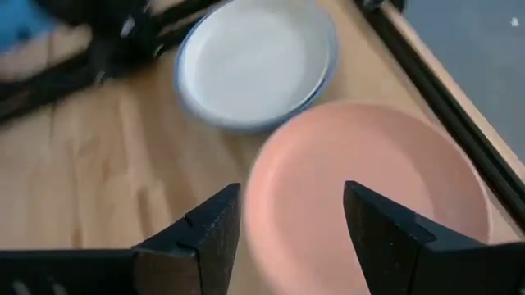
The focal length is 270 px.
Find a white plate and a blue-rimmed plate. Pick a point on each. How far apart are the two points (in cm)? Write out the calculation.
White plate: at (250, 62), depth ≈ 32.3 cm
Blue-rimmed plate: at (331, 65), depth ≈ 28.4 cm
Offset in the image plane ≈ 9.0 cm
Depth offset = 32.3 - 28.4 = 3.9 cm
Total distance = sqrt(offset in the image plane^2 + depth offset^2) = sqrt(9.0^2 + 3.9^2) = 9.8 cm
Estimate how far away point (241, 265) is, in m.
0.31
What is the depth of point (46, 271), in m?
0.04
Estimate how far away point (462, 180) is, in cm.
21.2
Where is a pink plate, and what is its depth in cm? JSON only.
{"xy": [369, 147], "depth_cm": 25.0}
